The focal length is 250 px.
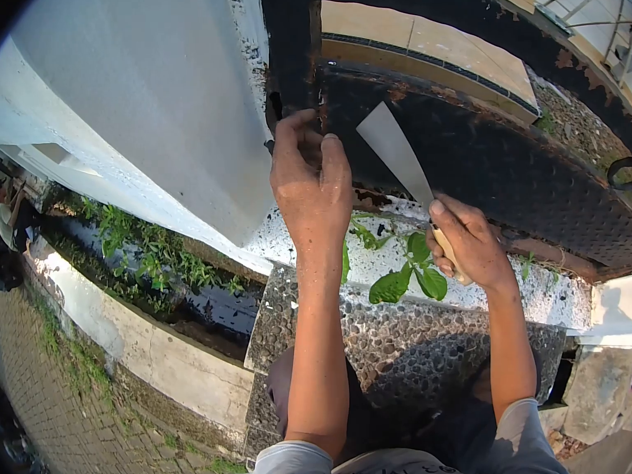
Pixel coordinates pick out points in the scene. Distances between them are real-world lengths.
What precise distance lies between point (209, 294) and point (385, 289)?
1.60 m

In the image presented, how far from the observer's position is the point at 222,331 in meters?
1.56

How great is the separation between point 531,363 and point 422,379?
330 millimetres

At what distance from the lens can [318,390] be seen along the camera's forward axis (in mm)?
224

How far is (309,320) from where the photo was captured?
8.47 inches

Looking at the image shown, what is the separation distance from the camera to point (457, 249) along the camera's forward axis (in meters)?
0.20

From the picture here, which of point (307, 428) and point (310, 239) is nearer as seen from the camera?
point (310, 239)

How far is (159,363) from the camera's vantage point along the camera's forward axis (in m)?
1.09

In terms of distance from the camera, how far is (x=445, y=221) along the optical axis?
207 millimetres

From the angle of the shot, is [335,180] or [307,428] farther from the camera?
[307,428]

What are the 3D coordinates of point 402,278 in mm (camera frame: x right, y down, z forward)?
(131, 62, 364)

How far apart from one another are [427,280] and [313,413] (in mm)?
248

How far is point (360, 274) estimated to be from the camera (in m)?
0.46

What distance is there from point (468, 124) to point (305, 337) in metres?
0.26

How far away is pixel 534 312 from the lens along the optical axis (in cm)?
41.5

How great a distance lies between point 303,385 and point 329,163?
0.703ft

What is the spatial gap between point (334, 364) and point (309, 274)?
10.0cm

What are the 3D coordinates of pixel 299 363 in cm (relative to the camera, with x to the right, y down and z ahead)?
(-1.9, 12.7, 23.3)

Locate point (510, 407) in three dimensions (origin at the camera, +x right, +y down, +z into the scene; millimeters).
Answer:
(255, 228, 202)

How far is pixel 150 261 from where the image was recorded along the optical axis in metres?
1.37
